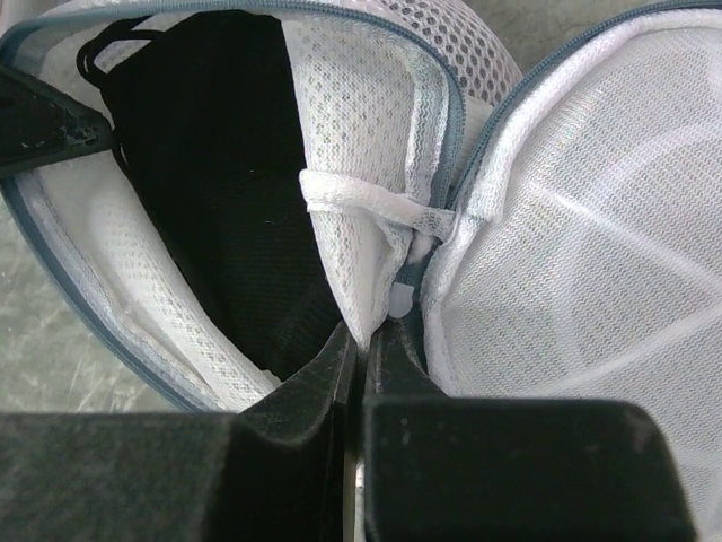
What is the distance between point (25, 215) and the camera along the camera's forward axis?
0.612 feet

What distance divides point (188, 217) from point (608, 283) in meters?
0.152

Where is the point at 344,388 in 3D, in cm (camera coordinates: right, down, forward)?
(-0.3, 2.1, 9.0)

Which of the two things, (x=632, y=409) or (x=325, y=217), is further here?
(x=325, y=217)

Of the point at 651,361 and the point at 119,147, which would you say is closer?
the point at 651,361

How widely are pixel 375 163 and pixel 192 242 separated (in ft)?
0.310

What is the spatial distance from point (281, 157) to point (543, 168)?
0.306 feet

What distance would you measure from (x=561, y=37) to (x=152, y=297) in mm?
189

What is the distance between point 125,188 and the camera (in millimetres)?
198

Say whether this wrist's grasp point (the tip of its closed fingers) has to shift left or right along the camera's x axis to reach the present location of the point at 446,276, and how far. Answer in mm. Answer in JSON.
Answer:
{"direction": "right", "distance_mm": 20}

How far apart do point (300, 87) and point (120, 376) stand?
0.237 metres

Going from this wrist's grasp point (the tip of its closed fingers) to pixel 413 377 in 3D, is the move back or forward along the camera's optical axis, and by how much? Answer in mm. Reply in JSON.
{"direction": "back", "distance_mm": 54}

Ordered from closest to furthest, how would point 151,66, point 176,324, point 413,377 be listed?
1. point 413,377
2. point 176,324
3. point 151,66

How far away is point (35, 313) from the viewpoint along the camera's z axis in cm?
34.9

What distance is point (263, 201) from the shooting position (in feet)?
0.595

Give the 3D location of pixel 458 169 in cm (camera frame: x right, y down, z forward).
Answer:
(2.7, -2.8, 13.5)

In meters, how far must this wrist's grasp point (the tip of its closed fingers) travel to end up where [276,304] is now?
0.038

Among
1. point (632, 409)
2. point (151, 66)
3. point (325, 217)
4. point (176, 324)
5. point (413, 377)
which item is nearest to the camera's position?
point (632, 409)

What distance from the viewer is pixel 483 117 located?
0.448 ft

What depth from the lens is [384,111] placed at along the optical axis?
131 millimetres

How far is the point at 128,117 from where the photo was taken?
0.200 m

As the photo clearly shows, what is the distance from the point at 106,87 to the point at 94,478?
8.03 inches

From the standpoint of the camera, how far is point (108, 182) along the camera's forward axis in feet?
0.648

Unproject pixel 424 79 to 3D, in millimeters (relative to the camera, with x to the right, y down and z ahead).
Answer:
(18, -52, 132)

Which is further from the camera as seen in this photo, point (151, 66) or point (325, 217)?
point (151, 66)

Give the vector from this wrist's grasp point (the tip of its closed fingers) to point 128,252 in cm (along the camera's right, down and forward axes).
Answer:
(-8.9, -2.5, 3.5)

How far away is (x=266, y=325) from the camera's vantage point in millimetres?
170
